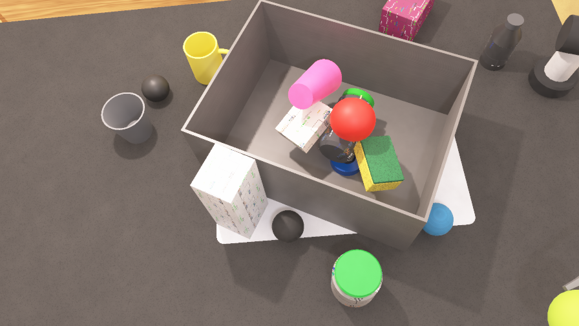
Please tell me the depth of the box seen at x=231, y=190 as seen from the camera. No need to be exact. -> The camera is 63 cm from the box seen at x=231, y=190.
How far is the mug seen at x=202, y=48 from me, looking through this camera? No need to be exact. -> It's roughly 93 cm from the lens.
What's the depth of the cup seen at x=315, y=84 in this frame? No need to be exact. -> It's roughly 73 cm from the lens.
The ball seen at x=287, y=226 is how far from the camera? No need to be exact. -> It's roughly 74 cm from the lens.
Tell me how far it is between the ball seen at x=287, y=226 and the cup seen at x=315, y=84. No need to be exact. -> It's about 24 cm.
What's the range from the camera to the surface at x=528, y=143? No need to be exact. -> 84 cm.
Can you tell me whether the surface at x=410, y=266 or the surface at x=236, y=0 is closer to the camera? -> Pretty sure it's the surface at x=410, y=266.
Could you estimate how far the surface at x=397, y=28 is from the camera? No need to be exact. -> Roughly 94 cm from the viewpoint.
